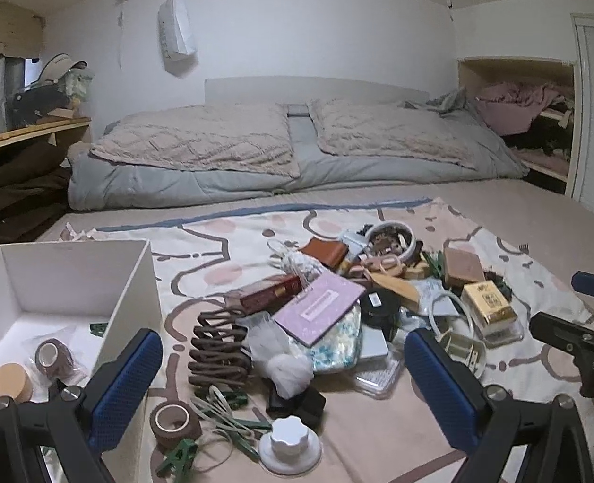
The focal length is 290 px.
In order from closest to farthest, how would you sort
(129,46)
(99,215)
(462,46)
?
1. (99,215)
2. (129,46)
3. (462,46)

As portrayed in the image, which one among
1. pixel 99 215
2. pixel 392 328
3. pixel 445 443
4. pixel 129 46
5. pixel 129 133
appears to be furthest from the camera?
pixel 129 46

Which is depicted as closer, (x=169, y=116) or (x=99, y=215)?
(x=99, y=215)

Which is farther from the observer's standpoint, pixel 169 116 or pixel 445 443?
pixel 169 116

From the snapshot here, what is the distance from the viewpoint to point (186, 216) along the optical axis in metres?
0.750

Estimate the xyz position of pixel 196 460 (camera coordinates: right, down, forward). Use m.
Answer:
(-0.081, 0.181, 0.180)

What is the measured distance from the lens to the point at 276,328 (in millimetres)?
275

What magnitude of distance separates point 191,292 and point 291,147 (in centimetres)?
68.6

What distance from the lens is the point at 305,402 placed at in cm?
21.8

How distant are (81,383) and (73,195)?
2.388 feet

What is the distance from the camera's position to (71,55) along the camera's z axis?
841mm

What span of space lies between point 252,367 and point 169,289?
0.757ft

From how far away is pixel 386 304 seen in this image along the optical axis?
321 mm

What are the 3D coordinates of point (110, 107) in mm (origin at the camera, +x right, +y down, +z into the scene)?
(-839, -625, 1027)

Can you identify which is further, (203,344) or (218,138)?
(218,138)

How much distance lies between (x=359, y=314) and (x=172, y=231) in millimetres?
431

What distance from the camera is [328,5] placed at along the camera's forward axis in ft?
3.447

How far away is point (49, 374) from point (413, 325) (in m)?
0.414

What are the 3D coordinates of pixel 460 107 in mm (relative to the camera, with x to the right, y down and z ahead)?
(921, -749, 1319)

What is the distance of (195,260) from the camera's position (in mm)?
497

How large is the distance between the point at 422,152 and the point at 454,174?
0.159m

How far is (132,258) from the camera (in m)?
0.319

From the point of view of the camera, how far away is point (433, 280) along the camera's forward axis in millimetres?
379
